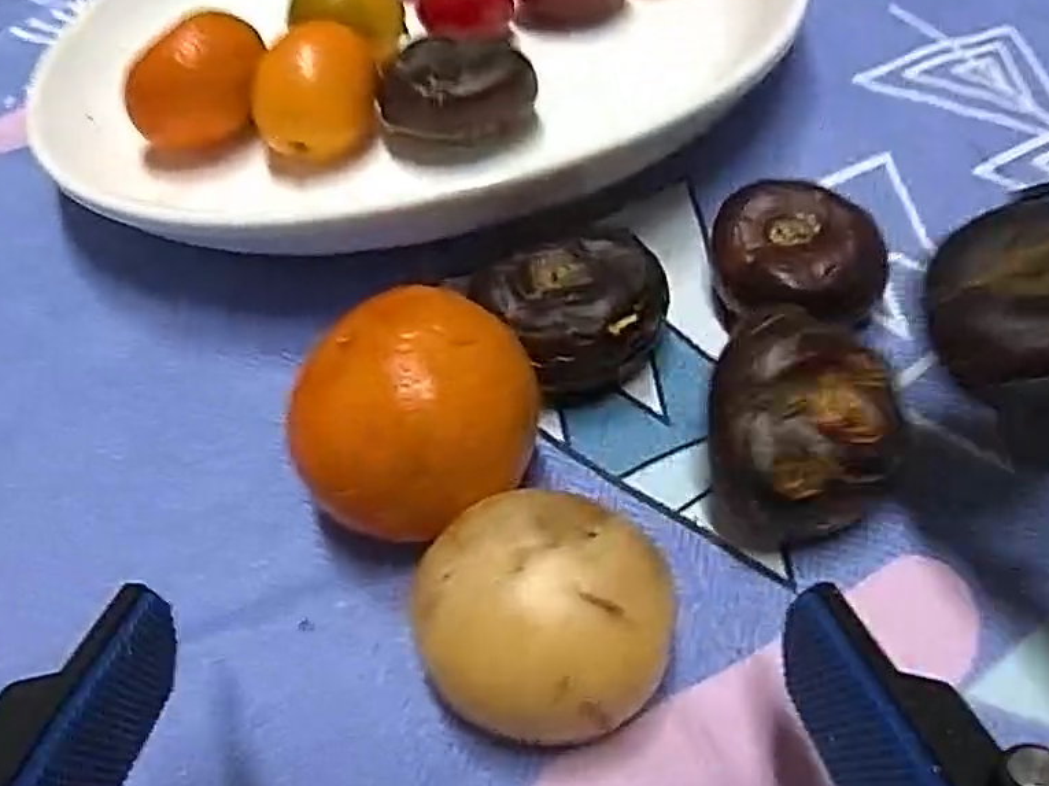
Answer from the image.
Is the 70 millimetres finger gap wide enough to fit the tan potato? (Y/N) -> Y
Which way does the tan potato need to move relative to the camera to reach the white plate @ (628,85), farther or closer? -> farther
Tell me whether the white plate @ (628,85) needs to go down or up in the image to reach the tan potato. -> down
